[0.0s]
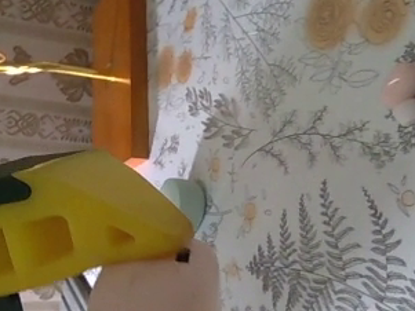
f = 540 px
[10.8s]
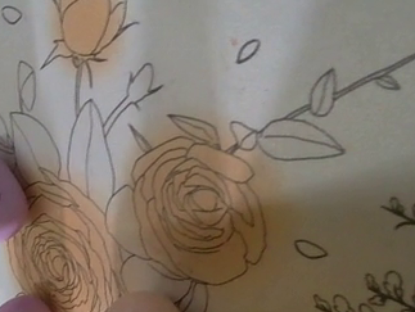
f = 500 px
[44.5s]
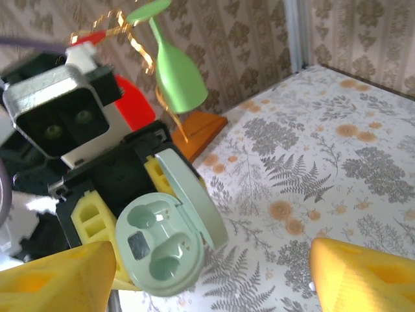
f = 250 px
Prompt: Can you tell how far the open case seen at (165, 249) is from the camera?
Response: ~130 mm

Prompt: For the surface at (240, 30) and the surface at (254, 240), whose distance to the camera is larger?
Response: The surface at (240, 30)

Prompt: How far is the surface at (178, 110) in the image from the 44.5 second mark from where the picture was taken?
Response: ~465 mm

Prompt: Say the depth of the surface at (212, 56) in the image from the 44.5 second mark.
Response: ~712 mm

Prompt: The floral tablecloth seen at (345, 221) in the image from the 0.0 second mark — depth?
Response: ~280 mm

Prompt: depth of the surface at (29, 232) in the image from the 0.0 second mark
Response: ~112 mm

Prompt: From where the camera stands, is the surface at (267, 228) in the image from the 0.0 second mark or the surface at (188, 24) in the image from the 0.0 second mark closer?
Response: The surface at (267, 228) in the image from the 0.0 second mark

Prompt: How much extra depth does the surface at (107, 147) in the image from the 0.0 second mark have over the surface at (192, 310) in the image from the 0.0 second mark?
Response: ~459 mm

